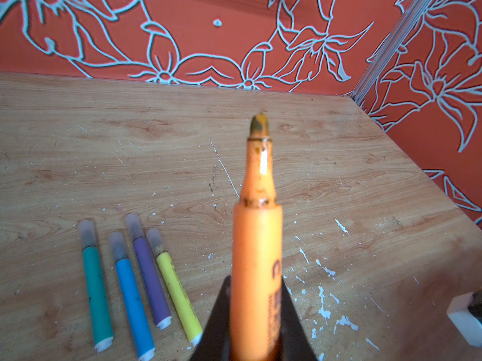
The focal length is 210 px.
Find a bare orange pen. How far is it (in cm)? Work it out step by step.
Position in the image: (255, 305)
Endpoints: (233, 236), (281, 238)
Size in pixels = sqrt((281 - 233)^2 + (238 - 236)^2) = 48 px
Physical size ≈ 1.4 cm
Depth = focal length * physical size / size in pixels = 210 * 1.4 / 48 = 6.1 cm
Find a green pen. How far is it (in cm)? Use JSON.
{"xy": [95, 285], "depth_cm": 22.2}
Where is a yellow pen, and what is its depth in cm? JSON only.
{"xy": [184, 309], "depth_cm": 23.0}
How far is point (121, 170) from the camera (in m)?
0.33
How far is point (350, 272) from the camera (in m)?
0.33
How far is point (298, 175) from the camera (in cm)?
43.4
